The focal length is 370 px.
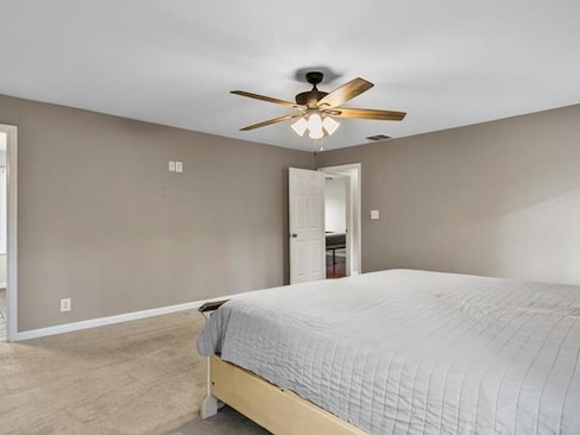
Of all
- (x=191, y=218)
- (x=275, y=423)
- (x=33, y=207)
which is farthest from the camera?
(x=191, y=218)

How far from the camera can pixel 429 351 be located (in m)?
1.31

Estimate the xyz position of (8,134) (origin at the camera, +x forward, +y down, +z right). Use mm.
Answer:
(3502, -754, -2562)

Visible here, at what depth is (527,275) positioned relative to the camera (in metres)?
3.84

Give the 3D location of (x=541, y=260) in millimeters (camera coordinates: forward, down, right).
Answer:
(3741, 453, 2621)

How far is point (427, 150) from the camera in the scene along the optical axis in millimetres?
4707

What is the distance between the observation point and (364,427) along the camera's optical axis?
4.50ft

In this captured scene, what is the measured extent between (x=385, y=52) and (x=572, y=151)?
2.43 metres

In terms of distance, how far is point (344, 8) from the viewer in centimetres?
198

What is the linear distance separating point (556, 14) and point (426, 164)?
9.11 feet

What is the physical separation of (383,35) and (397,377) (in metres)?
1.95

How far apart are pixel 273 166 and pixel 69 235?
2.84m

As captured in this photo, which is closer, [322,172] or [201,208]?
[201,208]

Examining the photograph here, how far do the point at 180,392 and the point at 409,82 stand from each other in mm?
2883

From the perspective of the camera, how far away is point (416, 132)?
4.70 metres

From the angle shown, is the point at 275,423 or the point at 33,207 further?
the point at 33,207

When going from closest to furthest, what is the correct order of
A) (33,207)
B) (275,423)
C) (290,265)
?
(275,423) → (33,207) → (290,265)

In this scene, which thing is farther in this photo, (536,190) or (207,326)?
(536,190)

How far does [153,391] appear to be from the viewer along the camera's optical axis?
2485 millimetres

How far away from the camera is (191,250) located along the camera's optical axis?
4.73 metres

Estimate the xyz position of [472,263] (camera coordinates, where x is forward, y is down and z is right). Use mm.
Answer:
(4259, 539, 2150)

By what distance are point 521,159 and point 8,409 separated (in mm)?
4807

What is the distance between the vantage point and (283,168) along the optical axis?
18.9 feet
